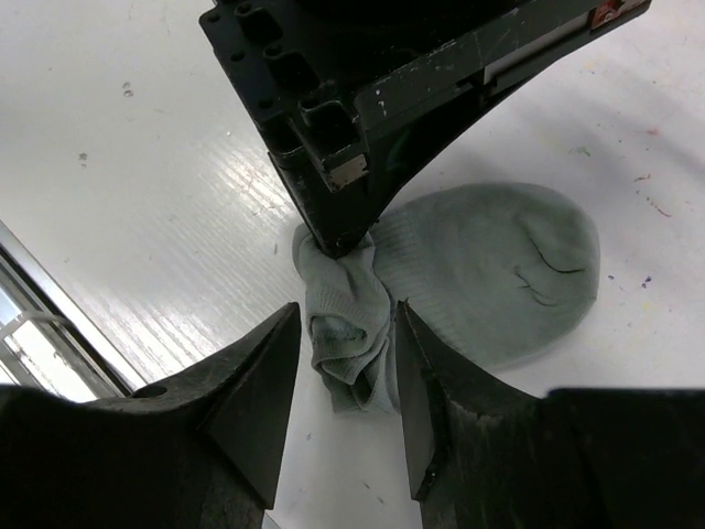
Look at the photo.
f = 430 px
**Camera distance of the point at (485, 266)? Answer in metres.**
~0.184 meters

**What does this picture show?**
It shows black robotic gripper parts around a grey-green knitted fabric item on a glossy white surface.

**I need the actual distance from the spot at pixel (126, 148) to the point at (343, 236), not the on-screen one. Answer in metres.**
~0.121 meters

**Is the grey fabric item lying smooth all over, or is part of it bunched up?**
Part of it is bunched up

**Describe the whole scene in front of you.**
A soft grey-green knitted item, which looks like a sock or a hat, lies on a shiny white surface with small coloured marks and scuffs. Black gripper fingers reach in from the bottom edge, and another black mechanical part comes down from the top and touches the fabric. A metal edge or frame is visible at the lower left.

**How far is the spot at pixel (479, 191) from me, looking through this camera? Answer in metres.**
~0.193 meters

